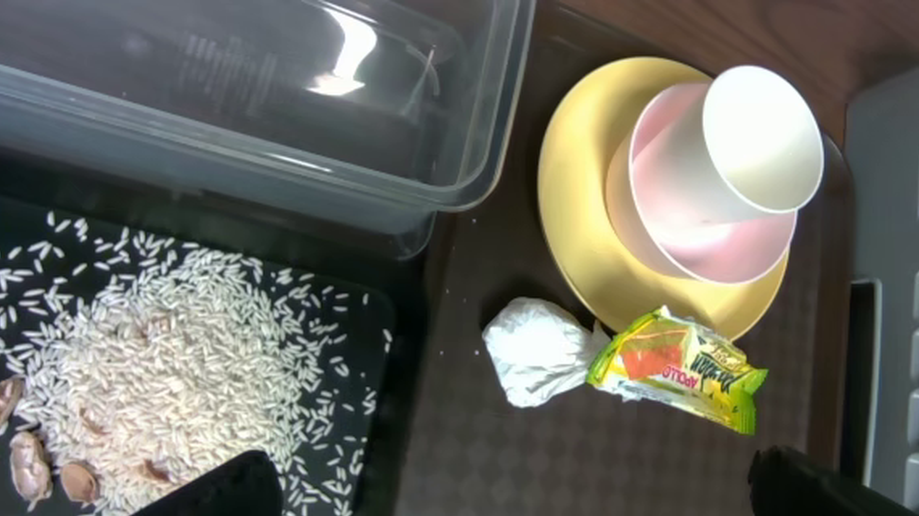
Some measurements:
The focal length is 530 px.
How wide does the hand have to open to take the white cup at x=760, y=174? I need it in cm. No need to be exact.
~9cm
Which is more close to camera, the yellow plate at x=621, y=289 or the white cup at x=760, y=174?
The white cup
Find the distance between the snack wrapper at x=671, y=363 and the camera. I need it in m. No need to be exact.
~0.29m
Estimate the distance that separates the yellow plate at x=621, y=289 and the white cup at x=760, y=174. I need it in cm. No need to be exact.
~10cm
